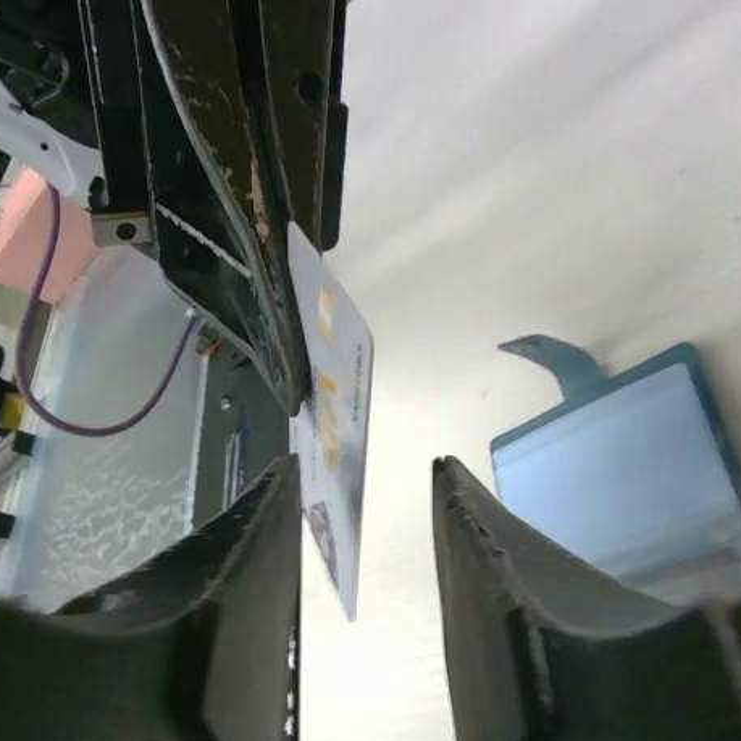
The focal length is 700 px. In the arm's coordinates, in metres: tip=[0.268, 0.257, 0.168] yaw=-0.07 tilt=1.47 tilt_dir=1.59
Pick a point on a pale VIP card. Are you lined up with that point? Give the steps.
Pale VIP card: pixel (326, 427)
Where the gripper would land if lowered straight down: (365, 468)
Error right in the picture ≈ -0.011 m
Error up in the picture ≈ 0.014 m
Picture right, in the arm's axes = (cos(yaw), sin(yaw)) = (cos(-0.07), sin(-0.07)) = (0.998, -0.070)
Picture up, in the arm's axes = (-sin(yaw), cos(yaw)) = (0.070, 0.998)
Move = error right · picture right + error up · picture up = -0.011 · (0.998, -0.070) + 0.014 · (0.070, 0.998) = (-0.010, 0.015) m
New position = tip + move = (0.268, 0.257) + (-0.010, 0.015) = (0.258, 0.272) m
Length of the move = √((-0.010)² + 0.015²) = 0.018 m
Lined up (within 0.02 m)? 0.018 < 0.02, so yes
